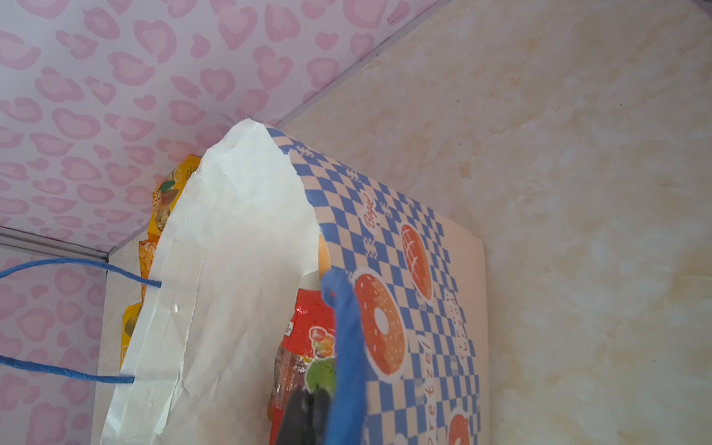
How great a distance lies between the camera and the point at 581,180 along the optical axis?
0.378 metres

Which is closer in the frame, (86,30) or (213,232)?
(213,232)

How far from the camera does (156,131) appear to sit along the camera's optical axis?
1.945 ft

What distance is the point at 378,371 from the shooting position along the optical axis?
0.160 m

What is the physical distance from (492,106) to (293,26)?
0.309m

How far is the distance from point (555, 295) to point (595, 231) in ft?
0.222

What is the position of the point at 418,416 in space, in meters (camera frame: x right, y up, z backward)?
(0.030, -0.093, -0.184)

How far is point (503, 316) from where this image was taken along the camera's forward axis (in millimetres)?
374

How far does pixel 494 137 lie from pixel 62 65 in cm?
61.9

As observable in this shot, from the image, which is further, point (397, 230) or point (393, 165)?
point (393, 165)

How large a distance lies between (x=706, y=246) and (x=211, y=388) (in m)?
0.432

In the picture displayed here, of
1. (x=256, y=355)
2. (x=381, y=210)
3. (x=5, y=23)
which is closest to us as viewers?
(x=381, y=210)

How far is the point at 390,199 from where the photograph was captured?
24.3 centimetres

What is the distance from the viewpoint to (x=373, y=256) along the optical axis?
0.616 feet

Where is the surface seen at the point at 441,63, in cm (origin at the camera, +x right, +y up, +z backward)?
(11.5, 20.8, -49.4)

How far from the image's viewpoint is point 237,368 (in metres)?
0.317

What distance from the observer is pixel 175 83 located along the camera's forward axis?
0.528m
